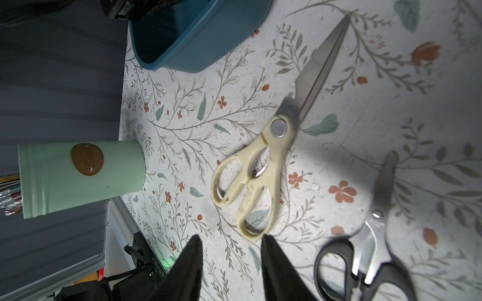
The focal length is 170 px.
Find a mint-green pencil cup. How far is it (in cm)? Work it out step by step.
Position in the image: (71, 174)
Endpoints: (80, 143), (85, 204)
Size in pixels = √((85 - 80)² + (204 - 143)²) = 61 px
True size ≈ 9.4 cm
Depth = focal length · true size / size in pixels = 170 · 9.4 / 61 = 26.2 cm
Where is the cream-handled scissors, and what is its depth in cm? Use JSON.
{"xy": [277, 135], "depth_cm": 14.8}
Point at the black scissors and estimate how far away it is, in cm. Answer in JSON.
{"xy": [382, 272], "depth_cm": 11.2}
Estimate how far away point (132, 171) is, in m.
0.316
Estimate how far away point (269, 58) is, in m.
0.161
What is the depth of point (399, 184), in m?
0.109
